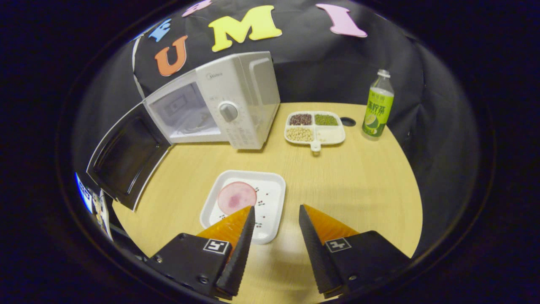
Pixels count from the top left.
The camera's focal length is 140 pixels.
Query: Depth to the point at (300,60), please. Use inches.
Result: 16.7 in
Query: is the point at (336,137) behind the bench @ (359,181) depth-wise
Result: yes
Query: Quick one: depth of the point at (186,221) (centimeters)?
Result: 22.4 cm
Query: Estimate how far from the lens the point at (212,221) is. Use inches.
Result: 8.6 in
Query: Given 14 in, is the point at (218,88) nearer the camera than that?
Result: yes
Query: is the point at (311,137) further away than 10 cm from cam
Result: yes
